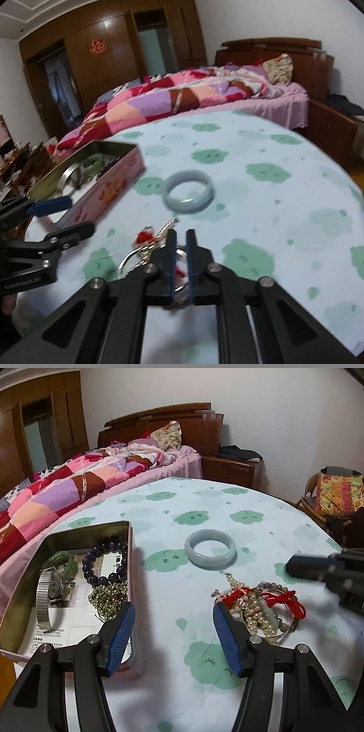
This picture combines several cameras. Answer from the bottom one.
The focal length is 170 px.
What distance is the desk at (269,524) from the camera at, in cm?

approximately 29.2 cm

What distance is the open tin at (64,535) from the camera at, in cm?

approximately 22.5 cm

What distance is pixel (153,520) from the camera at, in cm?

approximately 31.4 cm

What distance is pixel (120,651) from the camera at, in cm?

approximately 7.6 cm

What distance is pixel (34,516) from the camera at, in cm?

approximately 57.6 cm

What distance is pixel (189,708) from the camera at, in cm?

approximately 9.4 cm

